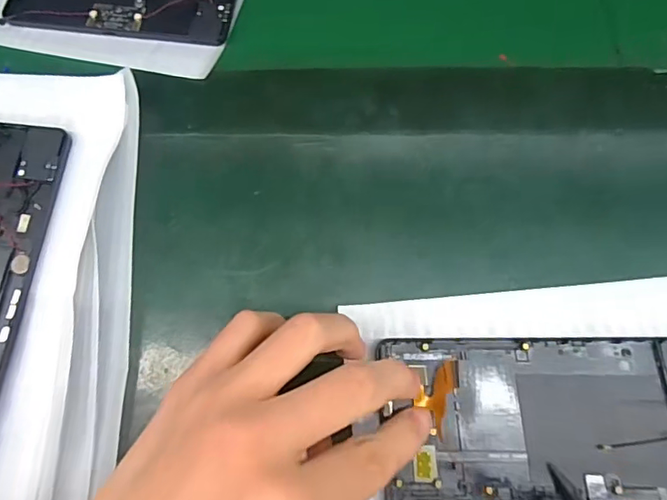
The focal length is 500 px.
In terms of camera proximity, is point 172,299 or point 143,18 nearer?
point 172,299

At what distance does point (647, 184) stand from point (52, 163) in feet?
1.047

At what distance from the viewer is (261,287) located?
266 millimetres

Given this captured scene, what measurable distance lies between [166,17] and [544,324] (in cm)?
28.3

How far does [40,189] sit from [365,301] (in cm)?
18.0

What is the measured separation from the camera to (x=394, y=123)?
28.2 cm

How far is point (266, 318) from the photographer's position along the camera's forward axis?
222mm

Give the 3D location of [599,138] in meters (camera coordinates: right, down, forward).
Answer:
(0.145, -0.064, 0.289)

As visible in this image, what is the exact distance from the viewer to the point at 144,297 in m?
0.253

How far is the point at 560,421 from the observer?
0.255m

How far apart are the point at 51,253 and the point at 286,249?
120 mm

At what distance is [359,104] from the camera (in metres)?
0.283

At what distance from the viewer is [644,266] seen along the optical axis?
0.911 feet

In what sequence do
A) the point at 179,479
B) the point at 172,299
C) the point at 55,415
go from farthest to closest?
the point at 172,299
the point at 55,415
the point at 179,479

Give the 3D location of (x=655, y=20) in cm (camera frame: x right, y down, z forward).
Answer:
(41.8, -30.5, 67.3)

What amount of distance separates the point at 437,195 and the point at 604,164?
0.303ft

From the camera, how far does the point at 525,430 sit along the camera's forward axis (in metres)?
0.253

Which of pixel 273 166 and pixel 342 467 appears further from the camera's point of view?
pixel 273 166

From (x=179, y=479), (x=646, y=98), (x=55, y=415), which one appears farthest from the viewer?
(x=646, y=98)

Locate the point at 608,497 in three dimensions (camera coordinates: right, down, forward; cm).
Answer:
(11.5, 10.3, 24.6)

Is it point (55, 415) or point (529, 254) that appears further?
point (529, 254)

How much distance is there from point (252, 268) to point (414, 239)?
8.8cm

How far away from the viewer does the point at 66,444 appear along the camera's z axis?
229mm
